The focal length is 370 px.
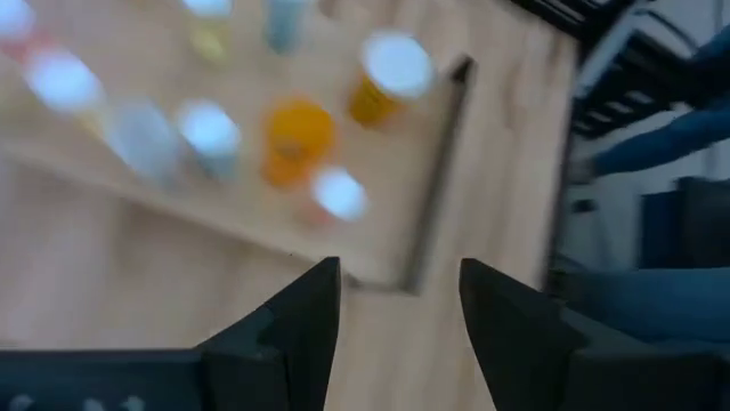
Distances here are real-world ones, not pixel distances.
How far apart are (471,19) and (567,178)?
0.916ft

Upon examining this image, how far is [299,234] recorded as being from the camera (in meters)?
0.268

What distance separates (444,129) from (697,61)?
65.2 cm

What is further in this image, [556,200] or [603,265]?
[603,265]

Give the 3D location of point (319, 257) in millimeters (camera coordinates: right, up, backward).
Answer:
(-35, -35, -269)

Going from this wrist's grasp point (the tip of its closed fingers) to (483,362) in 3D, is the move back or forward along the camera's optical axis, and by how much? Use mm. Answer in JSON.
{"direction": "back", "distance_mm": 20}

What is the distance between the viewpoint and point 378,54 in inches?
9.55

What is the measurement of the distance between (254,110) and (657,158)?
1.299 metres

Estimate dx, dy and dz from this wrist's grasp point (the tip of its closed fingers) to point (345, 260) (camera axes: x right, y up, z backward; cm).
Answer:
(-2.7, -1.9, -16.5)

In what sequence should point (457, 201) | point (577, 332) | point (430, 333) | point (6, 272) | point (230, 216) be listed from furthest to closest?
1. point (457, 201)
2. point (430, 333)
3. point (6, 272)
4. point (230, 216)
5. point (577, 332)

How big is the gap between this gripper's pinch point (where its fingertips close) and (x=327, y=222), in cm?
16.4

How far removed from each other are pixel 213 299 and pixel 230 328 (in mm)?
342

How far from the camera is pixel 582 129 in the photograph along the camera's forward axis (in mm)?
823

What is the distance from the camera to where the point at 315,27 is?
0.307 metres

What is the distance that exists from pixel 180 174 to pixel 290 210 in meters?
0.078

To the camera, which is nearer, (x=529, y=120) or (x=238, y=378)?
(x=238, y=378)

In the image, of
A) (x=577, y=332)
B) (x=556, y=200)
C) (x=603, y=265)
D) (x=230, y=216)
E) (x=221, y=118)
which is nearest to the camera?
(x=577, y=332)

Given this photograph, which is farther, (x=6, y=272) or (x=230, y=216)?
(x=6, y=272)

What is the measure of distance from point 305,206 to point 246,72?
0.367ft

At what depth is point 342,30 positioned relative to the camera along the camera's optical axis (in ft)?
1.029

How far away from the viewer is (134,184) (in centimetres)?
24.1

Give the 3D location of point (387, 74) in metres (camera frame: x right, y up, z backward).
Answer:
(0.012, 0.088, -0.241)

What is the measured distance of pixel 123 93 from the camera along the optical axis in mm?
250

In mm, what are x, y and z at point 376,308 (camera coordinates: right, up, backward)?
(10, -114, -423)

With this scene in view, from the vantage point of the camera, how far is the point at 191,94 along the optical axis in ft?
0.865

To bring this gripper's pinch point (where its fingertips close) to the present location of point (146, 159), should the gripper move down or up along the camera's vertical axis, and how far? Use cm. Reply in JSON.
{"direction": "up", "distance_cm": 4.5}

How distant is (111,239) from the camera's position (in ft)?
1.168
